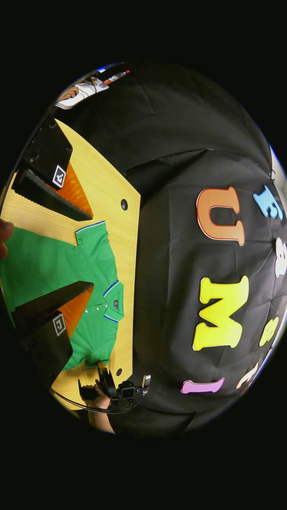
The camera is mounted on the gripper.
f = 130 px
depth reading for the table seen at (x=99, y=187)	37.3 centimeters
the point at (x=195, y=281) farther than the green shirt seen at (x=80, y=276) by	13.7 centimeters
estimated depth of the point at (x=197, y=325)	41.1 centimeters
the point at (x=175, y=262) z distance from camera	50.4 centimeters
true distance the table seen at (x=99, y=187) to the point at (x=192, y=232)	44.2 centimeters
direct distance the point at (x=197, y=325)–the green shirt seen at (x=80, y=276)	51.4 centimeters
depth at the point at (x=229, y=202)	41.2 centimeters
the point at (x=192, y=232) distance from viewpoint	48.5 centimeters
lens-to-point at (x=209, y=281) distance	42.2 centimeters
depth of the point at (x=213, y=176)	44.1 centimeters
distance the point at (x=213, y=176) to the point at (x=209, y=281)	50.0 centimeters
